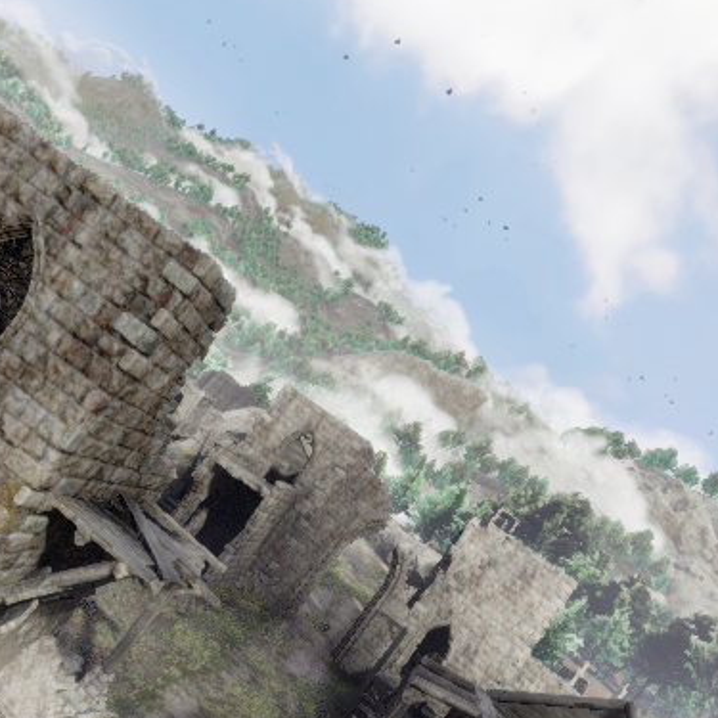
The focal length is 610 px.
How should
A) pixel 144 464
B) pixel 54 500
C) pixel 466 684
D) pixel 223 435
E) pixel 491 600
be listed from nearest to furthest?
pixel 54 500 < pixel 144 464 < pixel 466 684 < pixel 491 600 < pixel 223 435

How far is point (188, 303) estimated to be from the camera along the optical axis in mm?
10609

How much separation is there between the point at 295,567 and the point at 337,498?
4.44 metres

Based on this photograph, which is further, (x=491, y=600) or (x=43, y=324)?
(x=491, y=600)

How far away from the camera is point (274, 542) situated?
106 feet

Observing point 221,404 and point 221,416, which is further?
point 221,404

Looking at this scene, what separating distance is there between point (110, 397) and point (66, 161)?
4.30 m

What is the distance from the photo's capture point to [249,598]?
31012 mm

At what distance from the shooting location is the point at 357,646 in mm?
30789

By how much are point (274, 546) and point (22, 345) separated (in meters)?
24.4

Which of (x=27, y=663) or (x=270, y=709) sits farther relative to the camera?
(x=270, y=709)

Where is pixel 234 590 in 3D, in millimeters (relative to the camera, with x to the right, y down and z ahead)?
(-6701, 12461, 30941)

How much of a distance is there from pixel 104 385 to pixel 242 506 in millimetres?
24483

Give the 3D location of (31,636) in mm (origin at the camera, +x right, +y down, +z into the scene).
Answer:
(-7731, 6546, 13220)

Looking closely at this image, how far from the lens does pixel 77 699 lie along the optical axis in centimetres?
1489

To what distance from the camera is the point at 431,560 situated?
221ft

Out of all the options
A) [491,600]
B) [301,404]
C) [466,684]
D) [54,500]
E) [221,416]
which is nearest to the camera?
[54,500]

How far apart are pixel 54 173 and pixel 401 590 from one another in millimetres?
26877

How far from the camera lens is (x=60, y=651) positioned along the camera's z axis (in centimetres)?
1593

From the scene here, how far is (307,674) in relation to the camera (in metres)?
26.6

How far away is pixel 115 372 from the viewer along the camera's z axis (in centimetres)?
1012

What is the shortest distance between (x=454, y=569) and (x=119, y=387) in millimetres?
31093

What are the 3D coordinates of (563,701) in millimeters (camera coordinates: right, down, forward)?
(8008, 13503, 22739)
